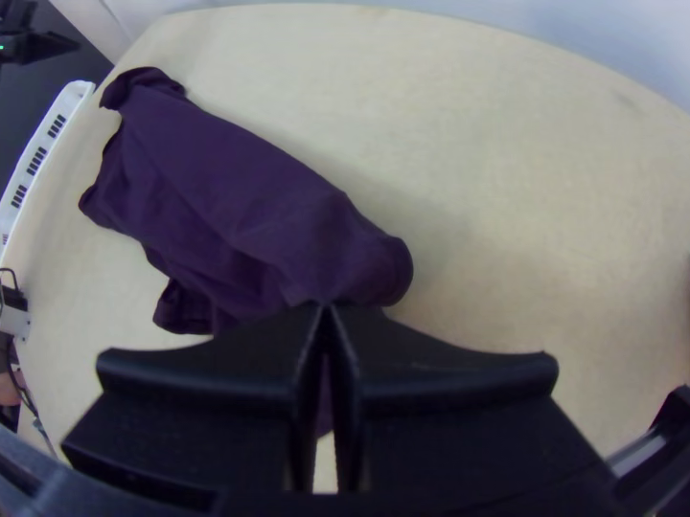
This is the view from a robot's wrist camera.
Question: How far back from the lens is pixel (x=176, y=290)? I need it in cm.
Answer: roughly 21.8 centimetres

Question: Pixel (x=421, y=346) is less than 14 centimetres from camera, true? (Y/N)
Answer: Y

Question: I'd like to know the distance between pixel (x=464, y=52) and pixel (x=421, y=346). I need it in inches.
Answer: roughly 12.3 inches

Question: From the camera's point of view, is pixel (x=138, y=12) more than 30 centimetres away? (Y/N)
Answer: Y

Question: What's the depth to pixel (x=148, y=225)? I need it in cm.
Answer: roughly 24.4 centimetres

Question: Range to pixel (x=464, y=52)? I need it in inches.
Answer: roughly 10.3 inches

